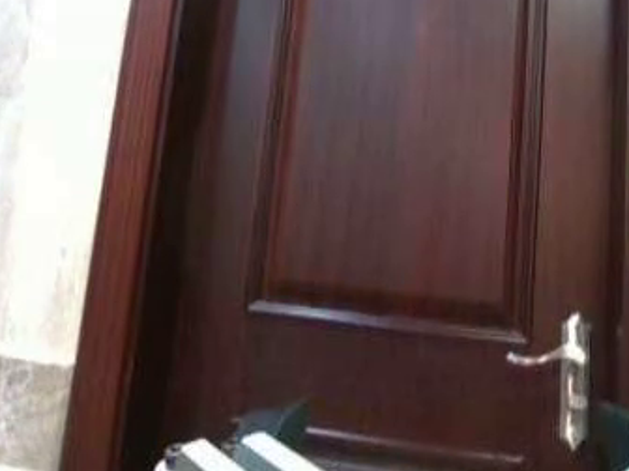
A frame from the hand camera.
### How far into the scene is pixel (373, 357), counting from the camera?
Around 95.3 centimetres.

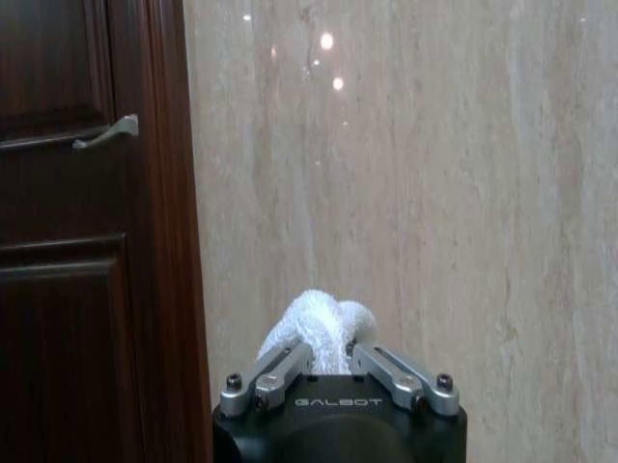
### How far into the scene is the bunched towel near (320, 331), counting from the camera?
Around 17.9 centimetres.

